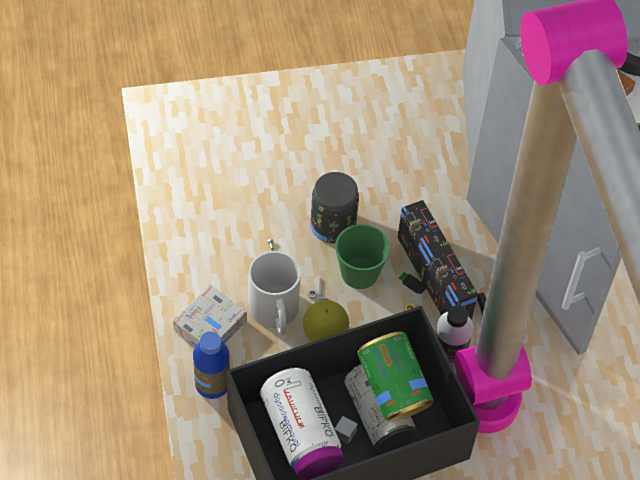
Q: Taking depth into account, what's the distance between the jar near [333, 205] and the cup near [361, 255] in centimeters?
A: The actual distance between the jar near [333, 205] and the cup near [361, 255] is close to 11 centimeters.
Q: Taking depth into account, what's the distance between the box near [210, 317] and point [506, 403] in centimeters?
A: The actual distance between the box near [210, 317] and point [506, 403] is close to 46 centimeters.
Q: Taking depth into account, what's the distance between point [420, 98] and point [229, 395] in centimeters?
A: The actual distance between point [420, 98] and point [229, 395] is close to 68 centimeters.
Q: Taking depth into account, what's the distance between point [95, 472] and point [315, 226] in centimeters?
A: The actual distance between point [95, 472] and point [315, 226] is close to 94 centimeters.
